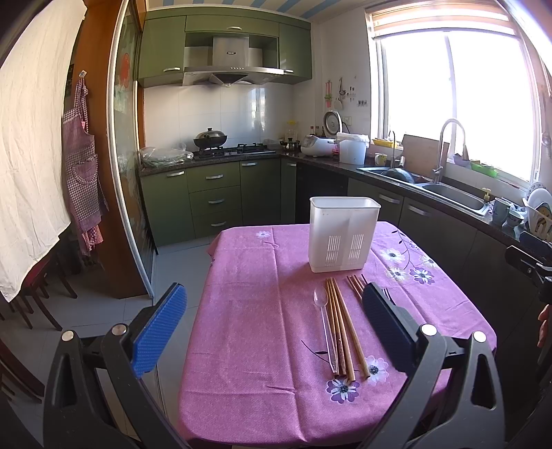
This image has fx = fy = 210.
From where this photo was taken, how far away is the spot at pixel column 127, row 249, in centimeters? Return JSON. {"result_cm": 108.7}
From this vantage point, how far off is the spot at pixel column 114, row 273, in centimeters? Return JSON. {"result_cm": 112.7}
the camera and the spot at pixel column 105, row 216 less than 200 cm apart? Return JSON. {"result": true}
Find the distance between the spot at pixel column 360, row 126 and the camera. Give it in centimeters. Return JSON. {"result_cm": 161.8}
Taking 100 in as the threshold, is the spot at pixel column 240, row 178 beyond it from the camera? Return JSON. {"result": false}
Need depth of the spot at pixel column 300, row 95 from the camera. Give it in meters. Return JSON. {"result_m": 2.137}
